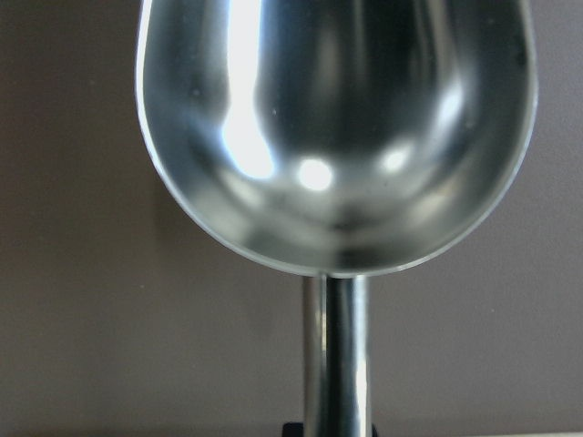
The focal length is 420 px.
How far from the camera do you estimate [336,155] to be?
0.425ft

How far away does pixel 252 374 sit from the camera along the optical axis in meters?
0.186

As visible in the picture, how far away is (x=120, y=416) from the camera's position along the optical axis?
186mm

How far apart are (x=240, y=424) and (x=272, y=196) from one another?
12.1 cm

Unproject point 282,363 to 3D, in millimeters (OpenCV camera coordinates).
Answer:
(-4, 65, 185)

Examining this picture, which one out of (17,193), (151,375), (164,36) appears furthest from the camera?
(151,375)

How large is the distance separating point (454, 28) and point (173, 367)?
6.56 inches

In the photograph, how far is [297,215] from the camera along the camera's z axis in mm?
124

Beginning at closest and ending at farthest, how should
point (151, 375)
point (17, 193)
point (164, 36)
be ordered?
point (164, 36), point (17, 193), point (151, 375)

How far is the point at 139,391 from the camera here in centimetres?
18.4

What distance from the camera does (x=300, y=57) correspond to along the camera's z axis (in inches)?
5.04

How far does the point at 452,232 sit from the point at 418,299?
7.4 centimetres

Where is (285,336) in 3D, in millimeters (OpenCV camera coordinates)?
(-3, 52, 183)

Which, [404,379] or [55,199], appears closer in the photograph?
[55,199]

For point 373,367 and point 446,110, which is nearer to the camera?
point 446,110

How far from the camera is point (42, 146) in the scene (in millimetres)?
159

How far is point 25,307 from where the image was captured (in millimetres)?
172

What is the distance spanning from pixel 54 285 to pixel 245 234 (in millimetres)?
104

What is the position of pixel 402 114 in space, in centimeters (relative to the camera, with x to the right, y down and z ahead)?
(3.3, -3.1, 12.8)

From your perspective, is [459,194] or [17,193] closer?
[459,194]

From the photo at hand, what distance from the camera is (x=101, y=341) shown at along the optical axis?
177mm

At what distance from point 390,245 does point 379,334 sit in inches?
3.20

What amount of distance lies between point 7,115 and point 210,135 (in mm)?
90
